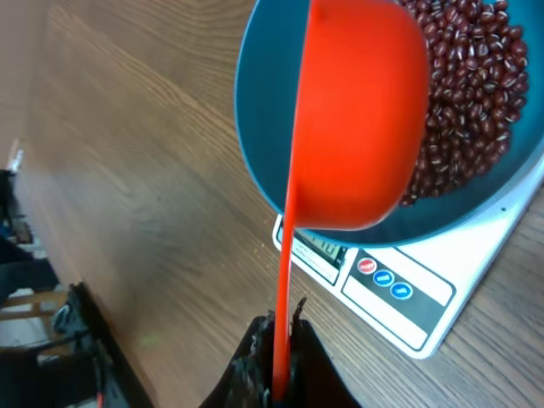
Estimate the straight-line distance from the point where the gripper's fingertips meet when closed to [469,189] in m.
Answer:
0.14

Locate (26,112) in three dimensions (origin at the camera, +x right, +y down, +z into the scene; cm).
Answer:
(-52.8, -19.7, 81.2)

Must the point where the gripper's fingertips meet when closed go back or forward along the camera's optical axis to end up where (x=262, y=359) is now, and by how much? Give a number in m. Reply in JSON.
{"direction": "back", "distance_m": 0.025}

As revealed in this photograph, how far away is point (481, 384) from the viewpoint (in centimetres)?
22.1

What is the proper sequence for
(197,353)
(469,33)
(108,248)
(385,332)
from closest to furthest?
(469,33)
(385,332)
(197,353)
(108,248)

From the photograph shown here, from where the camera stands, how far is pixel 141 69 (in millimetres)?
494

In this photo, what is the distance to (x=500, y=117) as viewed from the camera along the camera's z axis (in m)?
0.17

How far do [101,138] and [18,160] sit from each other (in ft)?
1.35

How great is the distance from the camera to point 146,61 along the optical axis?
0.49m

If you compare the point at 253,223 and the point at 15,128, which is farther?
the point at 15,128

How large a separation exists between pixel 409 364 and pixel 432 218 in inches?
5.12

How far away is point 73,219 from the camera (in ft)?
2.10

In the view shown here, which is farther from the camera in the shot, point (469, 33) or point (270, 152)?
point (270, 152)

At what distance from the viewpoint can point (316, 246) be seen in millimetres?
286

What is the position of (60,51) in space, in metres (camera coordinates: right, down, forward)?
(-0.386, -0.279, 0.687)

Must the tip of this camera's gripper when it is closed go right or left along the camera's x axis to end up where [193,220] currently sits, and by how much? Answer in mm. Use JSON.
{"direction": "left", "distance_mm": 92}

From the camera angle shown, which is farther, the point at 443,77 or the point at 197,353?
the point at 197,353

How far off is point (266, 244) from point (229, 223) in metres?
0.06

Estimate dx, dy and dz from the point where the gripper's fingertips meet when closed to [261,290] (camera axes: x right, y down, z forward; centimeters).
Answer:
(-1.4, 4.7, 25.2)

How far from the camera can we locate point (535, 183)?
0.608 feet

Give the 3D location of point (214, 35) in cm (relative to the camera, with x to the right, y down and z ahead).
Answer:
(-6.1, -18.0, 39.5)

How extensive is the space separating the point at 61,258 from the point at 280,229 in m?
0.53

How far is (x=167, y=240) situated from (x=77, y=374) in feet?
0.70

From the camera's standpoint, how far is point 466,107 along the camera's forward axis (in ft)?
0.59

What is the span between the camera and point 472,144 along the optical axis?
0.18m

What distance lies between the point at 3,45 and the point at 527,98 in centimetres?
89.0

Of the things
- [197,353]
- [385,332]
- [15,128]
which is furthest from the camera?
[15,128]
